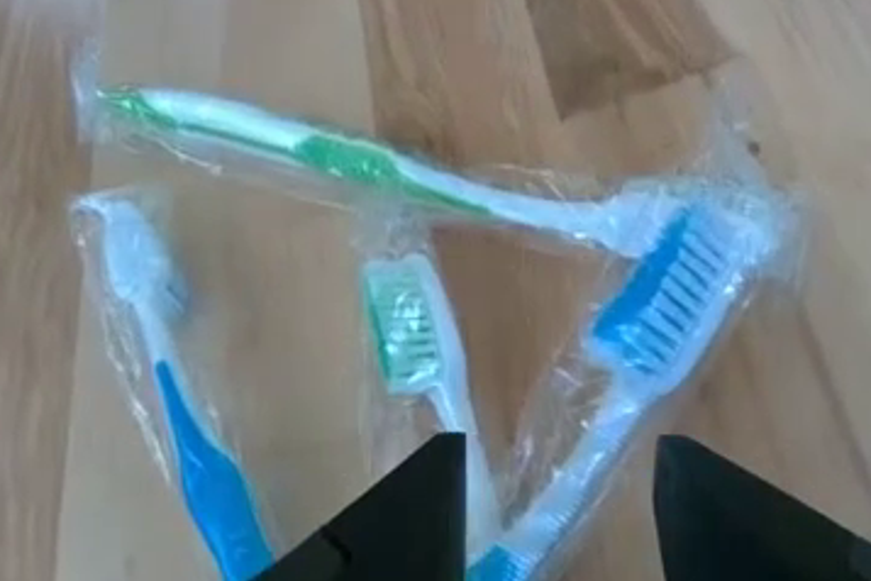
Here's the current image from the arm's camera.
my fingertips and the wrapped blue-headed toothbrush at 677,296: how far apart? I estimate 50 millimetres.
